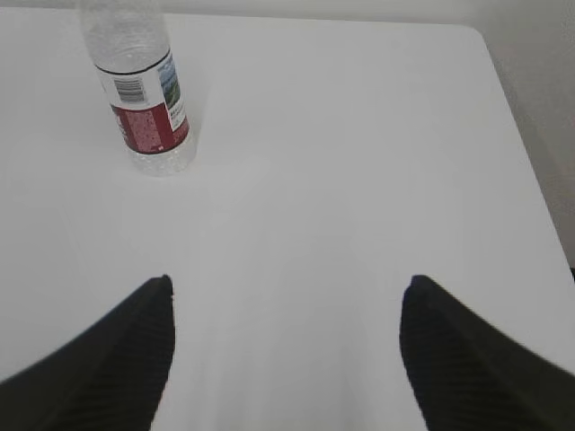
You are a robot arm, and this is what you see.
Which is closer: the bottle at [142, 90], point [500, 338]?
A. point [500, 338]
B. the bottle at [142, 90]
A
How far away does point [528, 319] sit from the point where this was shot?
A. 0.17 metres
B. 0.36 metres
C. 0.08 metres
B
camera distance: point [12, 289] less than point [512, 155]?
A. No
B. Yes
B
